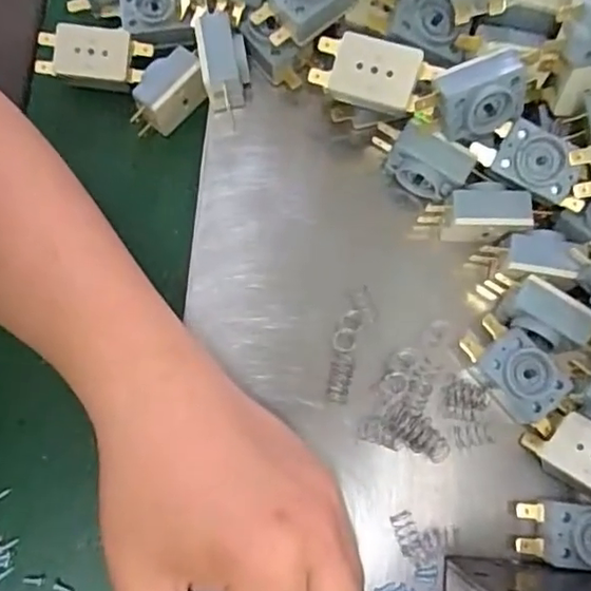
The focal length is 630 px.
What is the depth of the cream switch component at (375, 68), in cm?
28.7
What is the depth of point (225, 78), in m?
0.295
